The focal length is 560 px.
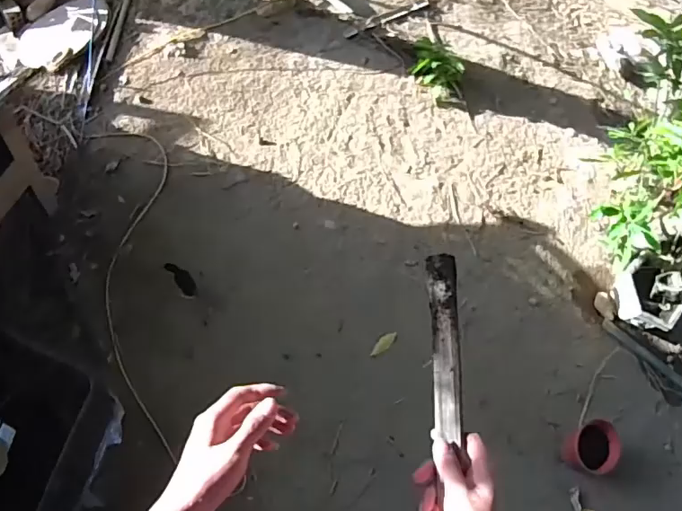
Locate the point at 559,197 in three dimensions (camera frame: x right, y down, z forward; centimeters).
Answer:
(78.1, -22.4, 188.3)

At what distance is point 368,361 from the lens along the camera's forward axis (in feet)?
5.194

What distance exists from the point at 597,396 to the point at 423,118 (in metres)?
1.129

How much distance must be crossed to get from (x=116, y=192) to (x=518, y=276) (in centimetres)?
133.3

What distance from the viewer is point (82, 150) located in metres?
1.765

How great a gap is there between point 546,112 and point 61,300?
1.875 m

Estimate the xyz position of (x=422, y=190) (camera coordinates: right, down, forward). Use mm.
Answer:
(270, -219, 1838)

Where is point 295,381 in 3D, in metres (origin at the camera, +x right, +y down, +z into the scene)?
(-0.128, 0.350, 1.518)

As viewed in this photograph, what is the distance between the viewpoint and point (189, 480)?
442mm

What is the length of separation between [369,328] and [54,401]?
915 mm

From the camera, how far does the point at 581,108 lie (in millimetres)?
2022

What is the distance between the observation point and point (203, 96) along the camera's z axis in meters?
1.903

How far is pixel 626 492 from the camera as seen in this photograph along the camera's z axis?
1457 mm

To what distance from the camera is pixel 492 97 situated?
2136 millimetres

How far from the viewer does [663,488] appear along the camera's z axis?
147.4 centimetres

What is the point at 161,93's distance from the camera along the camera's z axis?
191.0cm
